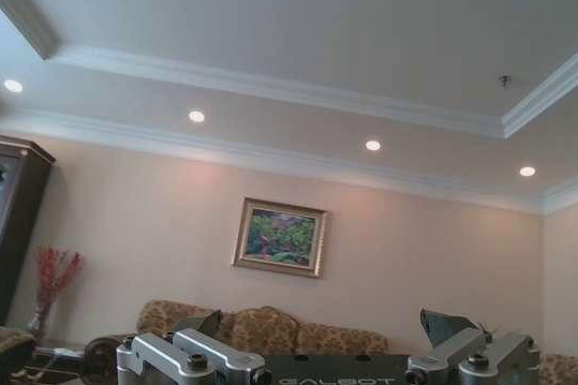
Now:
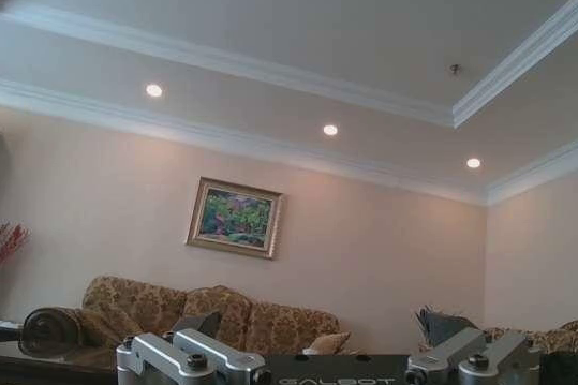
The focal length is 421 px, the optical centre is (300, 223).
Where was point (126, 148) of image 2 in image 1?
[172, 173]
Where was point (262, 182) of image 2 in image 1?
[305, 200]
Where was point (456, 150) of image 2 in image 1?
[507, 159]
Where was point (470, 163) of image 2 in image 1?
[523, 172]
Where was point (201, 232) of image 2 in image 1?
[246, 252]
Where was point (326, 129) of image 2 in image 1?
[369, 145]
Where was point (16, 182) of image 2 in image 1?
[74, 211]
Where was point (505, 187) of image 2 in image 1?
[564, 194]
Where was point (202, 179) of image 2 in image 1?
[246, 200]
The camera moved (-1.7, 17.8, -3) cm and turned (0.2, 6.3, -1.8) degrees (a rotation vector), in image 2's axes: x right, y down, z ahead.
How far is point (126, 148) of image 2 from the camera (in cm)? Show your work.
Same point in image 1: (172, 173)
Lens distortion: small
With the camera's turn undone = (172, 173) rotated by (-0.2, -6.3, 1.8) degrees = (121, 168)
Parallax in y = 168 - 148 = 20 px
Pixels from centre = 168 - 223 = -55 px
Depth = (focal length * move down - pixels from centre * move ahead) / parallax = (421 * 17.8 - (-55) * (-3)) / 20 = (7493.8 - 165) / 20 = 7328.8 / 20 = 366.4 cm
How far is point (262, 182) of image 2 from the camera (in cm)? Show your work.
Same point in image 1: (305, 200)
Lens distortion: small
With the camera's turn undone = (305, 200) rotated by (-0.2, -6.3, 1.8) degrees = (259, 201)
Parallax in y = 201 - 182 = 19 px
Pixels from centre = 201 - 223 = -22 px
Depth = (focal length * move down - pixels from centre * move ahead) / parallax = (421 * 17.8 - (-22) * (-3)) / 19 = (7493.8 - 66) / 19 = 7427.8 / 19 = 390.9 cm
